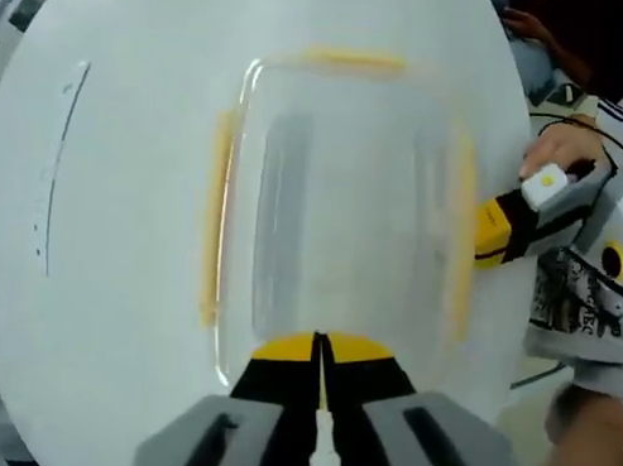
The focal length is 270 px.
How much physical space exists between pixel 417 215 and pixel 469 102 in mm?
123

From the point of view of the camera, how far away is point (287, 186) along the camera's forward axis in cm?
19.7

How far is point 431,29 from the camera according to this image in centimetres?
19.5

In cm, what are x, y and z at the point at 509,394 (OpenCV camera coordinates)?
(21.1, 18.3, 18.8)

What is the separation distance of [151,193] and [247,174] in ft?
0.298

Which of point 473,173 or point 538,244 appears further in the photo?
point 473,173

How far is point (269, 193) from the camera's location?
19.8 centimetres

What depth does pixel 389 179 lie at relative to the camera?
0.195m

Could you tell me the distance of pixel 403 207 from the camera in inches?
7.67

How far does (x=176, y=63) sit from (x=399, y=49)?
22.0 cm

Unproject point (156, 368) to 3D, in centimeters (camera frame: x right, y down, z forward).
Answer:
(-14.6, 13.2, 19.8)

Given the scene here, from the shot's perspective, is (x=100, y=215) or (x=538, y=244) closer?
(x=538, y=244)

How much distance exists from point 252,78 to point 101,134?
17.5cm

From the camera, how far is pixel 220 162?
0.653 feet

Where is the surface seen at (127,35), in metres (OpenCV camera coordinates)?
(-0.239, -0.241, 0.206)

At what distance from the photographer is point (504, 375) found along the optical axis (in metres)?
0.189

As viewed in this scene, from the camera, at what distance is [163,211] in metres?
0.200

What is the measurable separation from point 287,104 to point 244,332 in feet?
0.611

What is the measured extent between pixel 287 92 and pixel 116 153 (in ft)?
0.580

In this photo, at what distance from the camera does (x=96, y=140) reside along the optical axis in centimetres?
20.4
